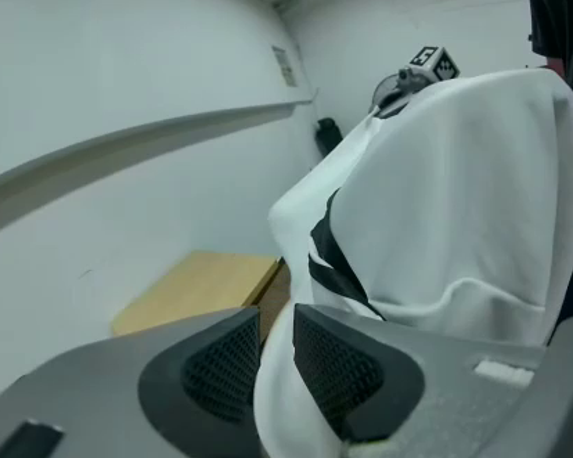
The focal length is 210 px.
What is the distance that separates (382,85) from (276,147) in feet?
5.613

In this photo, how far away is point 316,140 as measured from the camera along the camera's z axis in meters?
2.909

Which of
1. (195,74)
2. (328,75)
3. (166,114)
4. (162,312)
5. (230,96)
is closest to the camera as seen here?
(162,312)

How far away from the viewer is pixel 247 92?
1510 millimetres

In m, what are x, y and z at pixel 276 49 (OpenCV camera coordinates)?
(-0.112, -2.183, 2.000)

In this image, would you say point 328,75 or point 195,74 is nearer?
point 195,74

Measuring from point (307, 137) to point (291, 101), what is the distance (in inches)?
23.74

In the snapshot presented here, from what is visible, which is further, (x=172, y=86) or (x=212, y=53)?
(x=212, y=53)

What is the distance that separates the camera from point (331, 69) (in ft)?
8.286

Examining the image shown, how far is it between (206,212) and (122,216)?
530 mm

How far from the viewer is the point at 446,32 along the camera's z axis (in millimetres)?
1661

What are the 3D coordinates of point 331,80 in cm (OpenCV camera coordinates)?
(69.4, -218.2, 261.9)

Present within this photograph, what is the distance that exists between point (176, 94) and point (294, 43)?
2.629 metres

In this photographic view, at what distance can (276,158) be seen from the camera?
2.019 m

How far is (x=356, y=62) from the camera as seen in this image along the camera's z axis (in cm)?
235.0

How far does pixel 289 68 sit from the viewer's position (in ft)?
7.403

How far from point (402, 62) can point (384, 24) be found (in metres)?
0.604

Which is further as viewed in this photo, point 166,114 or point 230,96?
point 230,96

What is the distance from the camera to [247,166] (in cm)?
164.0

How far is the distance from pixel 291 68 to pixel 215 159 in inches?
77.75

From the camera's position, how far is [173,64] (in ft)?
3.016

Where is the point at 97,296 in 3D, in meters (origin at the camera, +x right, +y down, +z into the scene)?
(-0.848, 0.337, 0.746)

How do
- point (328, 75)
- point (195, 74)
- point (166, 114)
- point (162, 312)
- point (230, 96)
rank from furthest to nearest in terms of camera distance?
point (328, 75)
point (230, 96)
point (195, 74)
point (166, 114)
point (162, 312)
